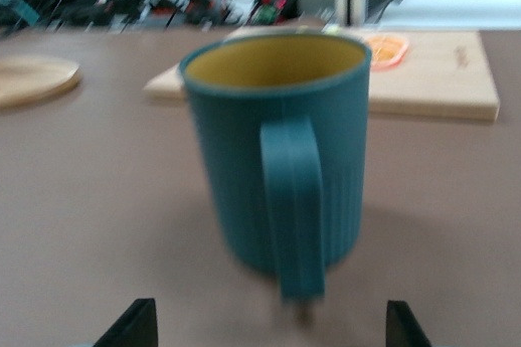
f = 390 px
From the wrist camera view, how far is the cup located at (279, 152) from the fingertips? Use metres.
0.079 metres
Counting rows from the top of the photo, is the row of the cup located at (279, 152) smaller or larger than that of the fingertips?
smaller
